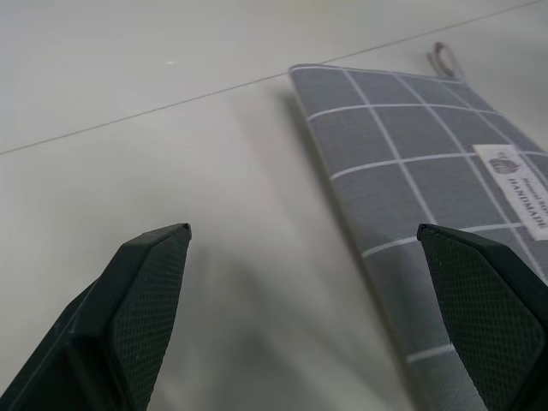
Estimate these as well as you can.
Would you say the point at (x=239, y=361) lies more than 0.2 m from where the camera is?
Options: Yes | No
No
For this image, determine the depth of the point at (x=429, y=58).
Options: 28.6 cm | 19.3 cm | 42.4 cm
28.6 cm
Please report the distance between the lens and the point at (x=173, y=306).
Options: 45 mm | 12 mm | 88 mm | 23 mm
88 mm
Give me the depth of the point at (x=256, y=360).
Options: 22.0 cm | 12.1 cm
12.1 cm
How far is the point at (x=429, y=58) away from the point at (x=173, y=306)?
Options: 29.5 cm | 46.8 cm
29.5 cm
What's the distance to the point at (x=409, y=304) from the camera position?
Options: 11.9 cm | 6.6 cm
11.9 cm
